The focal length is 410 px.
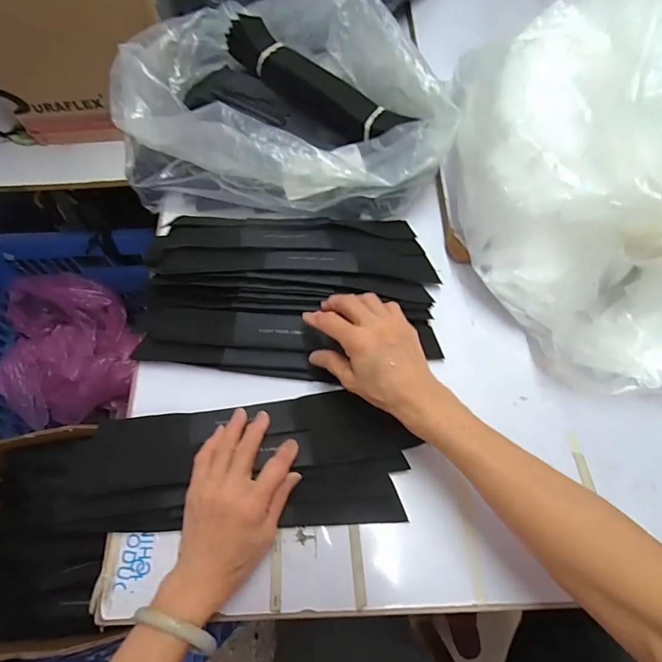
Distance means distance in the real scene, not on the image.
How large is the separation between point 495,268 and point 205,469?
0.360m

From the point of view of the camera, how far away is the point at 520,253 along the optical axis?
0.432 meters

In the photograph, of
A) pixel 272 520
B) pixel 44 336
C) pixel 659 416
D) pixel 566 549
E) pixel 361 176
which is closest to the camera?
pixel 566 549

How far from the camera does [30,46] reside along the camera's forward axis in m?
0.609

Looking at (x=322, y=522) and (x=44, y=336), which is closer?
(x=322, y=522)

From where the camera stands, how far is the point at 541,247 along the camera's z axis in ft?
1.372

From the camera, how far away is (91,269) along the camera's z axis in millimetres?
971

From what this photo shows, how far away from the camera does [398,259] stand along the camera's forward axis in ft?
1.629

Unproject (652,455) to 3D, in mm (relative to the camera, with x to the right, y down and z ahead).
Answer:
(302, 119, 394)

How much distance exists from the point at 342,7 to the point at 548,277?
0.415 metres

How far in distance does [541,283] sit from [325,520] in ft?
1.042

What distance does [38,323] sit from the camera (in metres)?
1.015

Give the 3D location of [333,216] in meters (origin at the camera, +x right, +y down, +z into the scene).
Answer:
(0.002, -0.143, 0.530)

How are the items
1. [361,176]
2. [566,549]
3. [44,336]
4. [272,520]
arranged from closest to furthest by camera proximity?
[566,549] → [272,520] → [361,176] → [44,336]

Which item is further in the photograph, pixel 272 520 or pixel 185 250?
pixel 185 250

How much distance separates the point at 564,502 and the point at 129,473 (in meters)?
0.388

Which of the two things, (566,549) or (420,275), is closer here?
(566,549)

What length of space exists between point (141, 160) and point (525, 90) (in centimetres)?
46.4

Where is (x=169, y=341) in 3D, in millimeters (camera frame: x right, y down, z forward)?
(-182, 13, 448)

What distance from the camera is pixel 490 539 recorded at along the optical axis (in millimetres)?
361

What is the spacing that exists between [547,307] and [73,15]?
0.737m

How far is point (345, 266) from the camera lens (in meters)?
0.466

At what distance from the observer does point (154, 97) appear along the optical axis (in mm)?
533
